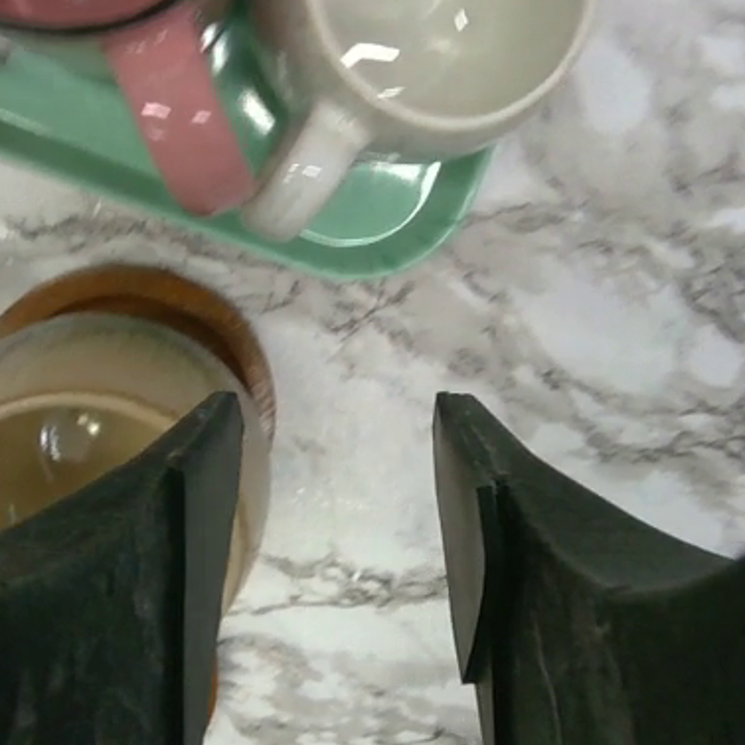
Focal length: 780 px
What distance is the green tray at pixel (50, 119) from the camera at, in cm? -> 26.2
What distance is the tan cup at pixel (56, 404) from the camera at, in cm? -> 19.5
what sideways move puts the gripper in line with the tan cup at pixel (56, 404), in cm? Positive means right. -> -7.3
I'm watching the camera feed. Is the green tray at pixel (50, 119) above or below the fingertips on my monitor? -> above
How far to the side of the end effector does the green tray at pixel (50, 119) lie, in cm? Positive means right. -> -10.0
